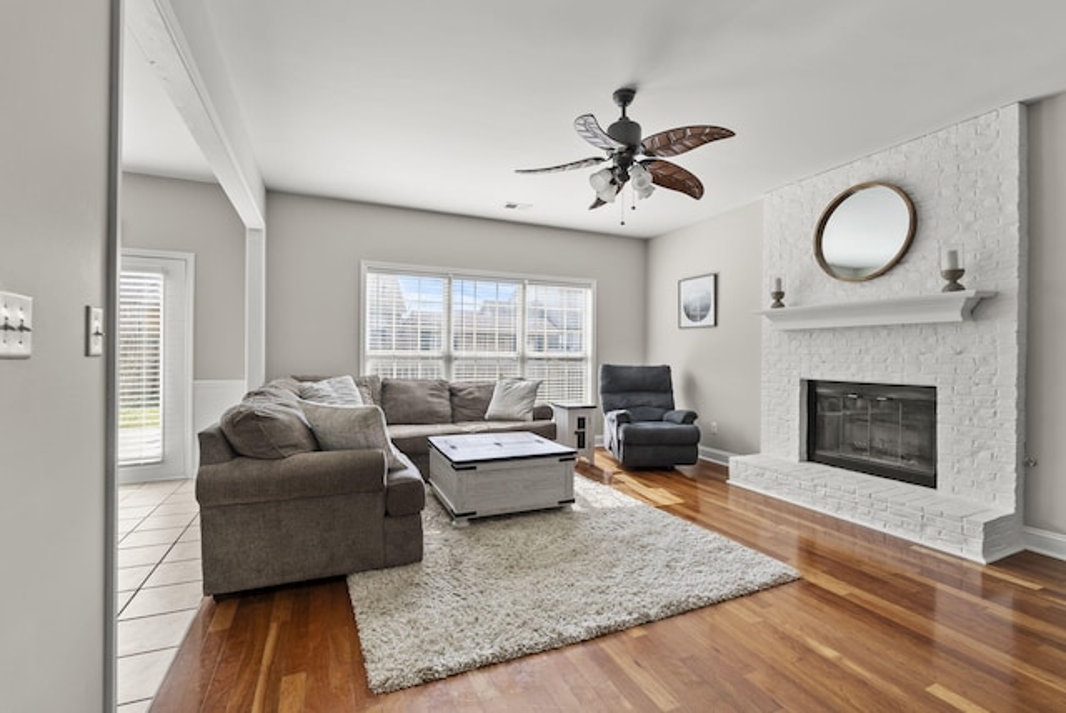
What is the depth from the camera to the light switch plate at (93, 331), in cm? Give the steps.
Edge pixels: (95, 306), (95, 356)
Physical span across the line of sight ≈ 11.4 cm
Span in the image = 356 - 306 = 50 px
Focal length ≈ 500 px
Distance = focal length · physical span / span in the image = 500 · 11.4 / 50 = 114.0 cm
